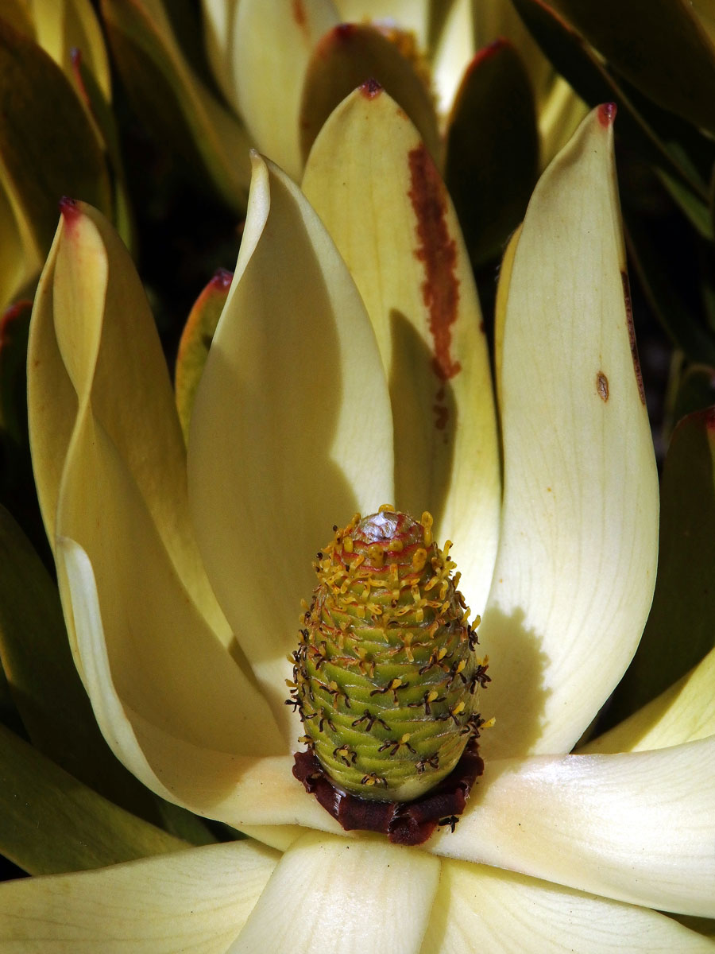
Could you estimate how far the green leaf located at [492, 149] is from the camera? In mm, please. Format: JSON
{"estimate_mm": 181}
